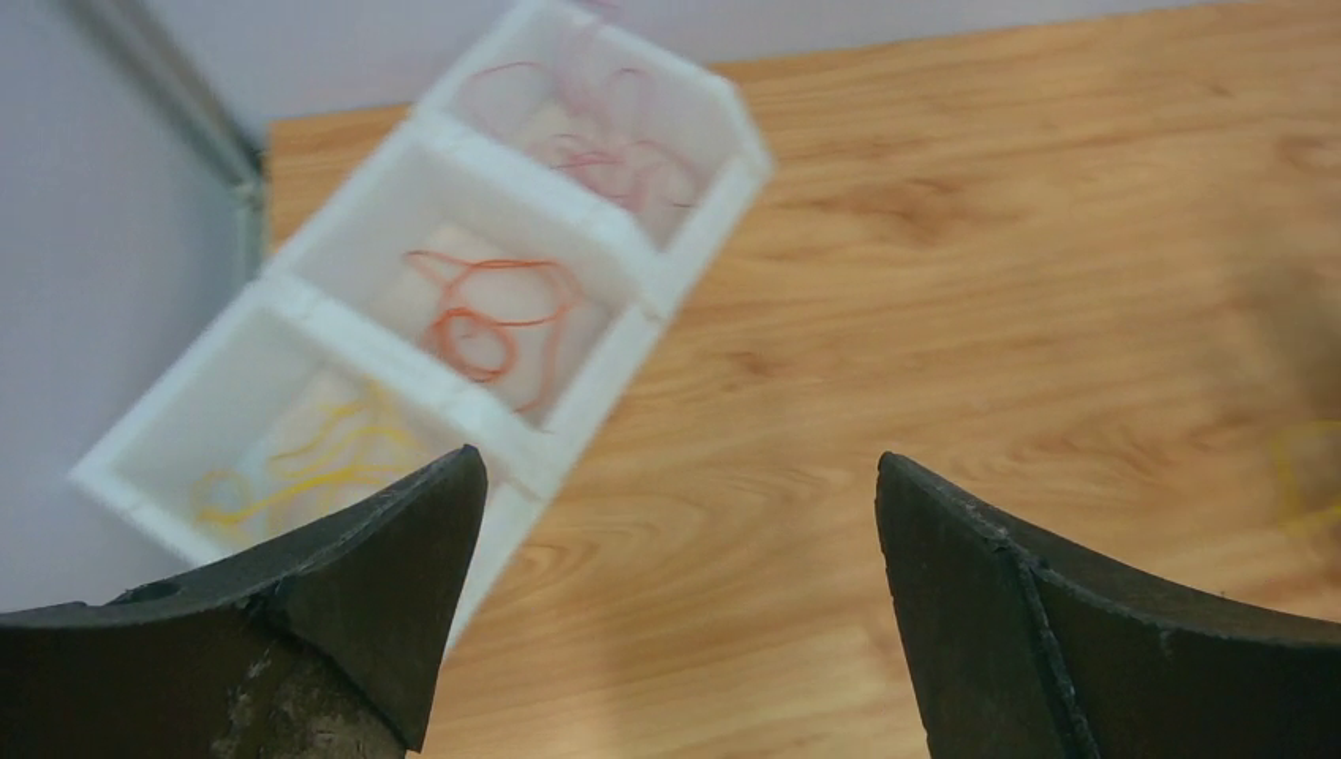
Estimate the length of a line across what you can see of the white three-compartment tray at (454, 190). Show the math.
Physical size ≈ 18.8 cm
Edge pixels: (310, 220), (601, 422)
Size in the image = √((601 − 310)² + (422 − 220)²) = 354 px
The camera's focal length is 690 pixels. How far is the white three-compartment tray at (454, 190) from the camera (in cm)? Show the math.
Distance = focal length × physical size ÷ size in the image = 690 × 18.8 ÷ 354 = 36.6 cm
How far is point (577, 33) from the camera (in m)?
0.42
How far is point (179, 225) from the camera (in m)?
0.42
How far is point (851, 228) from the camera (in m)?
0.47
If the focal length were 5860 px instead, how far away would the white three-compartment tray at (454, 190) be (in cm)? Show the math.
Distance = focal length × physical size ÷ size in the image = 5860 × 18.8 ÷ 354 = 311.2 cm
